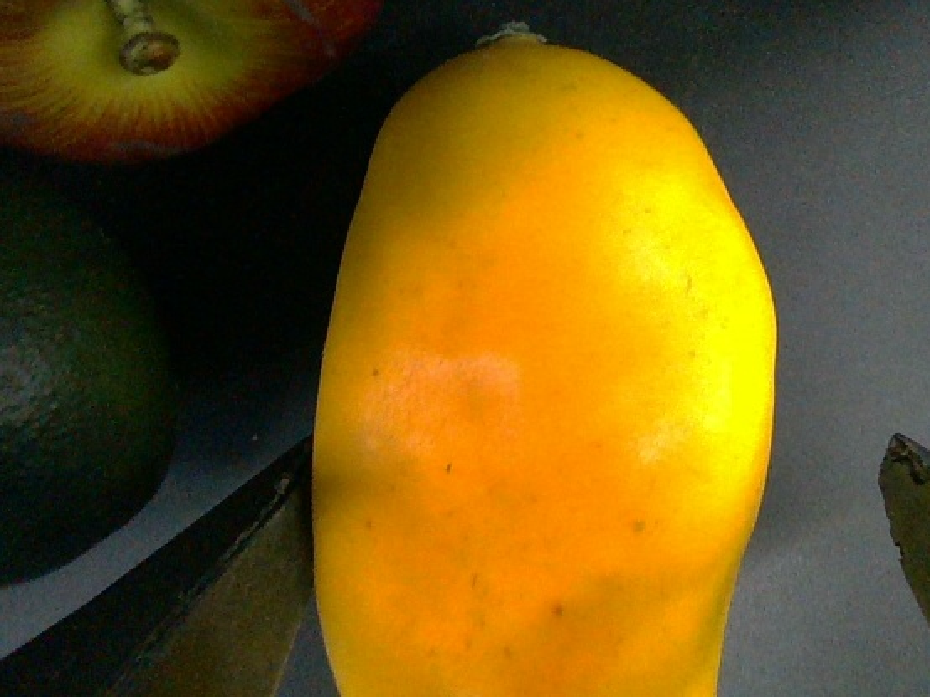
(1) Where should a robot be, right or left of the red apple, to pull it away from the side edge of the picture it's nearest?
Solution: Right.
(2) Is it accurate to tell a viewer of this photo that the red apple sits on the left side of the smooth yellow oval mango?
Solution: Yes.
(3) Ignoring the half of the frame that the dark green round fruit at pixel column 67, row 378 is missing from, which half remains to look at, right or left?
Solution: Left.
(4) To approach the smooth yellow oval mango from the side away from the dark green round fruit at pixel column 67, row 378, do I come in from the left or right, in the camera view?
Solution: Right.
